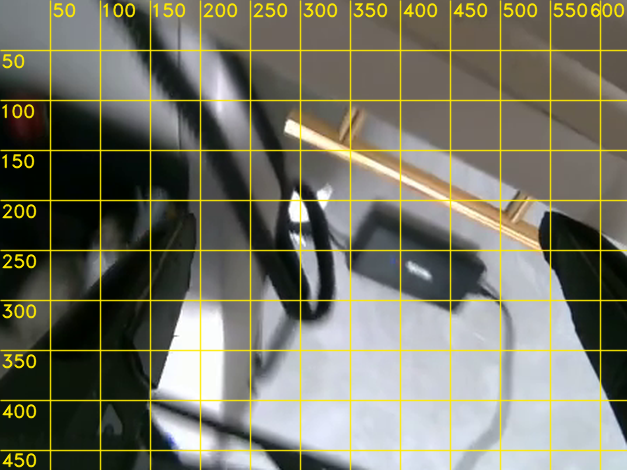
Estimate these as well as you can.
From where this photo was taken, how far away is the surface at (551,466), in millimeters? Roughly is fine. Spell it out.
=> One thousand one hundred one millimetres
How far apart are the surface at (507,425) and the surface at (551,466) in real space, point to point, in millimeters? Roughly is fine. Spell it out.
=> Two hundred twenty-nine millimetres
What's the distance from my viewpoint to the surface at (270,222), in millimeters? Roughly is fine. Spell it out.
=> Four hundred fifty-five millimetres
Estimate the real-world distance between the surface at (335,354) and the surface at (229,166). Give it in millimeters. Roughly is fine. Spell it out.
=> Five hundred seventy-two millimetres
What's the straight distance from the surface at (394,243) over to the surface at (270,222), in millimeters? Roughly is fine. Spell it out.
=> Three hundred forty-four millimetres
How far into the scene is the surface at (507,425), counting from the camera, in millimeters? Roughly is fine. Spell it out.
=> One thousand thirteen millimetres
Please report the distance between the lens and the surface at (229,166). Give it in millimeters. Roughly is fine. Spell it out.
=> Four hundred millimetres
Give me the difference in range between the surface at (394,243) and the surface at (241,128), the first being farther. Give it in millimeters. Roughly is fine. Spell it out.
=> Three hundred forty-five millimetres
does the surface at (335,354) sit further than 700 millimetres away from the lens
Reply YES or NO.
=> YES
